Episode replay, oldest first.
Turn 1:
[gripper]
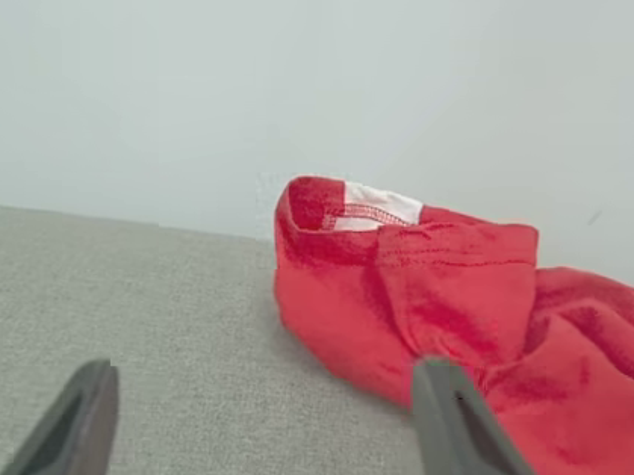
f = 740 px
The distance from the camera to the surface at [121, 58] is 63.5 cm.
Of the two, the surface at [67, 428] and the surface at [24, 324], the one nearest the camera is the surface at [67, 428].
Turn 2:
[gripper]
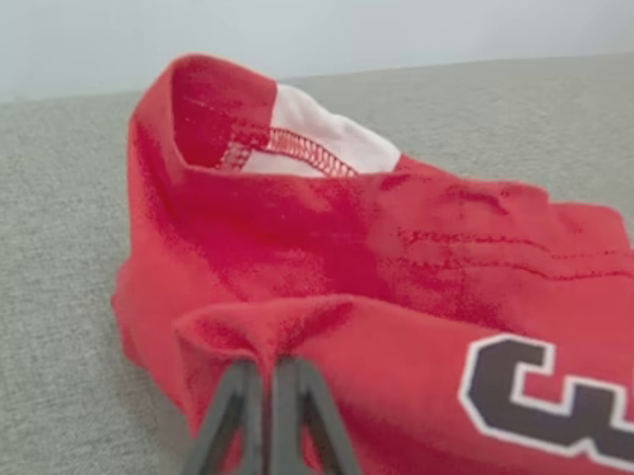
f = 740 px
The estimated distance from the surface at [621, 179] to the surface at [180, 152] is 20.8 cm.
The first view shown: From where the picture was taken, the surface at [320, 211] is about 36.1 cm away.
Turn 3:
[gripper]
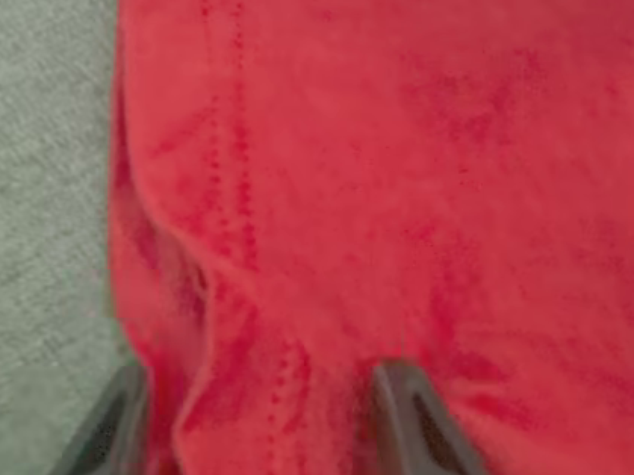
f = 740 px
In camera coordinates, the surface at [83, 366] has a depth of 9.8 cm.
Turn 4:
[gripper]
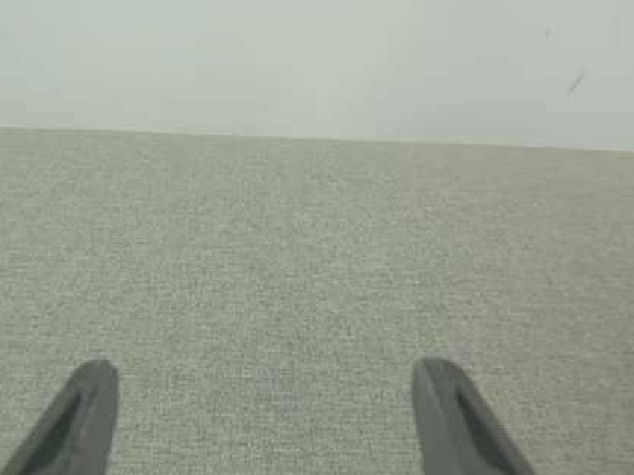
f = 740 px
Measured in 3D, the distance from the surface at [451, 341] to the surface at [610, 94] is 47.0 cm.
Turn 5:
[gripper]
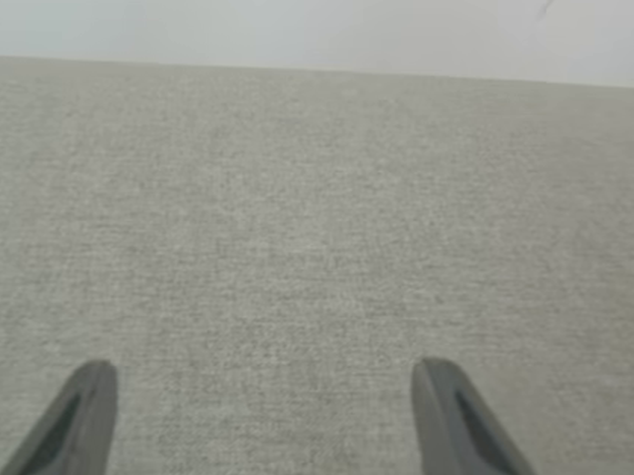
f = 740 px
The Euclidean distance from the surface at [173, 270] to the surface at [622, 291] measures 13.0 cm.
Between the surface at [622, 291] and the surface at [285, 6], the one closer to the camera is the surface at [622, 291].
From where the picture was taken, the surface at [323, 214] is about 23.9 cm away.
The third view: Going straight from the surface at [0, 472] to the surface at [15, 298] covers 2.6 cm.
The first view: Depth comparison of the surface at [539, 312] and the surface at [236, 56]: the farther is the surface at [236, 56].
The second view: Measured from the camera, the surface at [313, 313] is 11.6 cm away.
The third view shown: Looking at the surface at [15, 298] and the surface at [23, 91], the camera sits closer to the surface at [15, 298].
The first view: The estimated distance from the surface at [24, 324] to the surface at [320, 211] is 15.6 cm.
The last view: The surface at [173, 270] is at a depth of 20.7 cm.
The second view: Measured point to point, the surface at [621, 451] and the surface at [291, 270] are 8.1 cm apart.
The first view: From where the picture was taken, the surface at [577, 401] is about 27.3 cm away.
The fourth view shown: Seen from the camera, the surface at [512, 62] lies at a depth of 65.0 cm.
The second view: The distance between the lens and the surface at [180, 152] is 17.9 cm.
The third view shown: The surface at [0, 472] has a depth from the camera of 9.0 cm.
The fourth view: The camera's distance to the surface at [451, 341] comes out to 27.0 cm.
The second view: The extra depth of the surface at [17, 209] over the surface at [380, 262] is 8.2 cm.
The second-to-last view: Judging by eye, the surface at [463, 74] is 65.2 cm from the camera.
